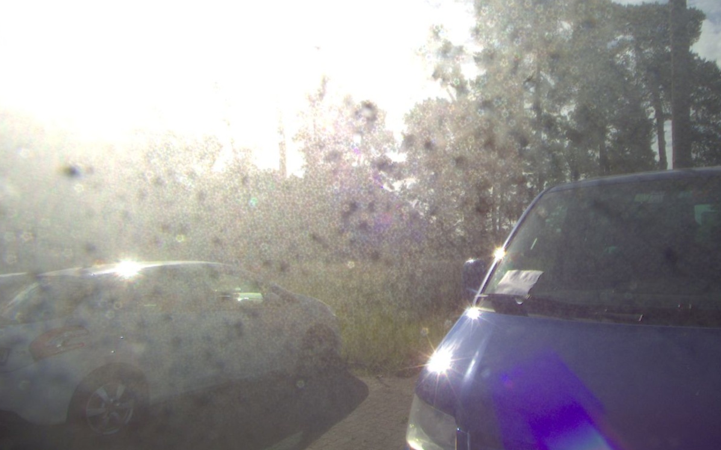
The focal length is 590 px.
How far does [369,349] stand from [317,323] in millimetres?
804

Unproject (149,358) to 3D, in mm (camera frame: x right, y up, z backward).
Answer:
(-1870, -1152, -5519)

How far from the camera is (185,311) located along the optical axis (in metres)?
5.85

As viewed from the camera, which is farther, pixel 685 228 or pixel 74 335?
pixel 74 335

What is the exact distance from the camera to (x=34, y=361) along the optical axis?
5013 mm

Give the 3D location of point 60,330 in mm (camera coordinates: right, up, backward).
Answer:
(-2415, -834, -5112)

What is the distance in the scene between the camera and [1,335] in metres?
5.24

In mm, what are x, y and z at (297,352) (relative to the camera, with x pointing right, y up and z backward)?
(-718, -1425, -6913)

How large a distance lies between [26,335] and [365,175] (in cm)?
5894

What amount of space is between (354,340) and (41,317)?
161 inches

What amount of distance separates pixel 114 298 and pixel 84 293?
0.28 m

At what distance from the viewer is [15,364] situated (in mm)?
5132

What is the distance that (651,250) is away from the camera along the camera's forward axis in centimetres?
342

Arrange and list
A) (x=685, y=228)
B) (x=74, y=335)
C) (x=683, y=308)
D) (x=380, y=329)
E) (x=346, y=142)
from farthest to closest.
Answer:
(x=346, y=142) → (x=380, y=329) → (x=74, y=335) → (x=685, y=228) → (x=683, y=308)

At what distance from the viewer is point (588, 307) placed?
2297 mm

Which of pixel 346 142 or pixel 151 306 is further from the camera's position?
pixel 346 142

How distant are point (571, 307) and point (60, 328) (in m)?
4.38

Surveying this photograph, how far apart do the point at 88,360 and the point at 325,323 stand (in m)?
2.81

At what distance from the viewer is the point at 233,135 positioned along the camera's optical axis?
52.2m

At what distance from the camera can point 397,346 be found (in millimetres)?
7957

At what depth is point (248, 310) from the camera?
6.47 meters

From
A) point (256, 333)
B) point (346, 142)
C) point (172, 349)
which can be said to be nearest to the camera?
point (172, 349)

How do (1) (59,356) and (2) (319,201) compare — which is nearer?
(1) (59,356)
